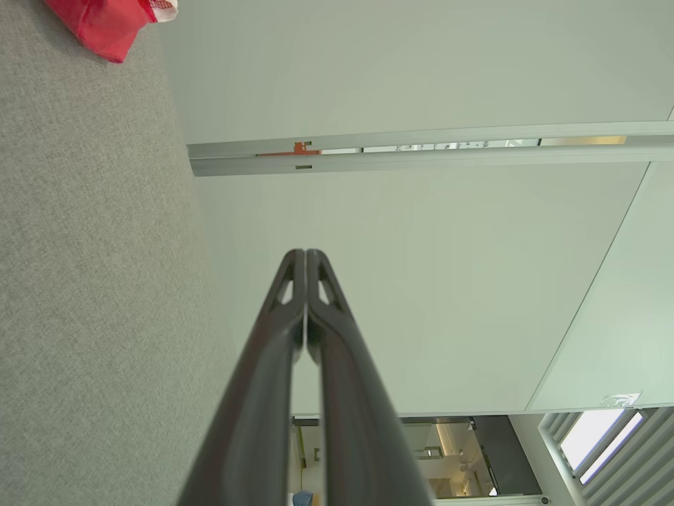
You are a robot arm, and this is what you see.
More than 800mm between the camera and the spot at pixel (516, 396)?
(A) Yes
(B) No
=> A
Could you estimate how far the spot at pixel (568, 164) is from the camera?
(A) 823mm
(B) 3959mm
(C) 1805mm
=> A
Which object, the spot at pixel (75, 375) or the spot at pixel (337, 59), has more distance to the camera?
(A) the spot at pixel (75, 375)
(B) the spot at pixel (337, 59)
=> B
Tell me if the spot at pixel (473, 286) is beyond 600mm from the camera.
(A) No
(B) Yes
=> B
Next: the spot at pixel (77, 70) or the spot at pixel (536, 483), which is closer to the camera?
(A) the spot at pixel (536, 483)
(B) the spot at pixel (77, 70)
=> B
